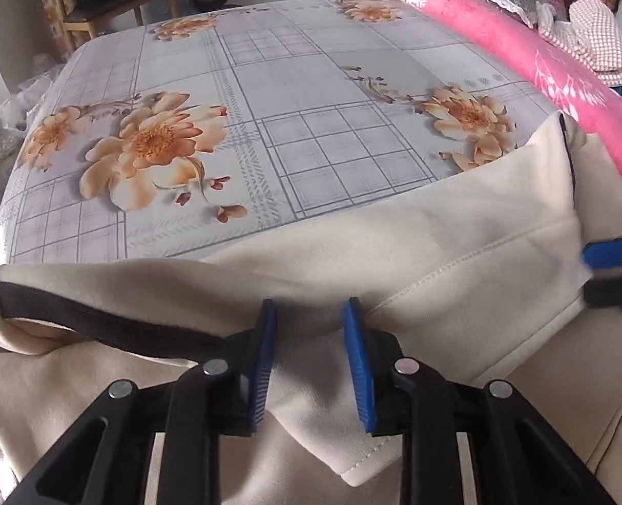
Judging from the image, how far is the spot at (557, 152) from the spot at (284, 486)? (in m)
about 0.243 metres

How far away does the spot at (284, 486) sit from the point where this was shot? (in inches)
about 3.6 inches

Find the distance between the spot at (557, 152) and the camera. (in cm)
about 15.8 centimetres

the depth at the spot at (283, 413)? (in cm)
about 10.3 centimetres

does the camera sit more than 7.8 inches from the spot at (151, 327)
no

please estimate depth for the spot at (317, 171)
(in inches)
about 7.6 inches

